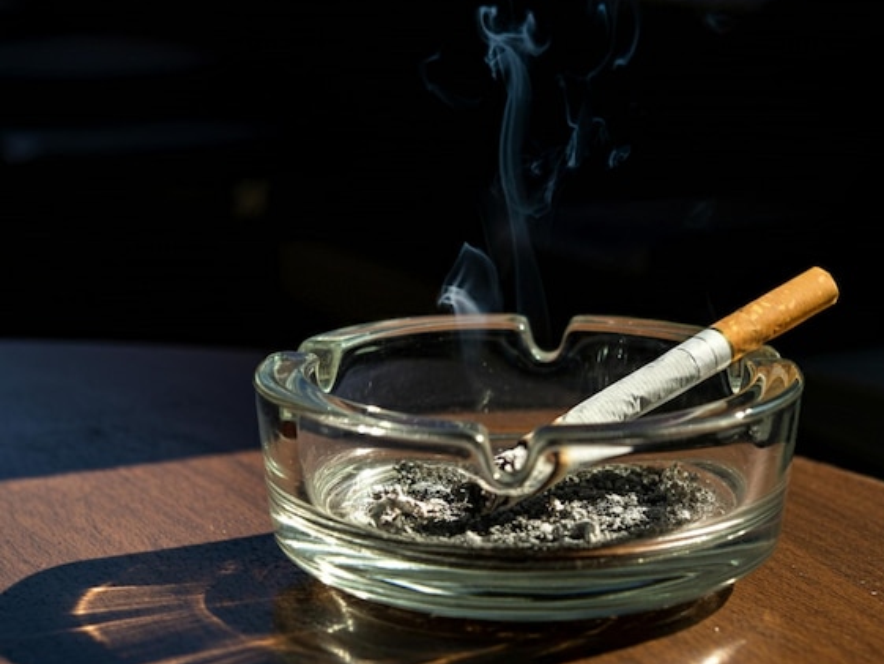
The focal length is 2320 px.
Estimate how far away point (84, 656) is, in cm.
44.3
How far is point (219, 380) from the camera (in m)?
0.637
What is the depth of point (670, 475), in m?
0.471
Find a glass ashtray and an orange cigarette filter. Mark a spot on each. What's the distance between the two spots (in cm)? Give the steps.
Glass ashtray: at (453, 499), depth ≈ 46.9 cm
Orange cigarette filter: at (777, 311), depth ≈ 49.0 cm
Difference in the image plane ≈ 7.8 cm
Depth difference = 49.0 − 46.9 = 2.1 cm
Total distance = √(difference in the image plane² + depth difference²) = √(7.8² + 2.1²) = 8.1 cm
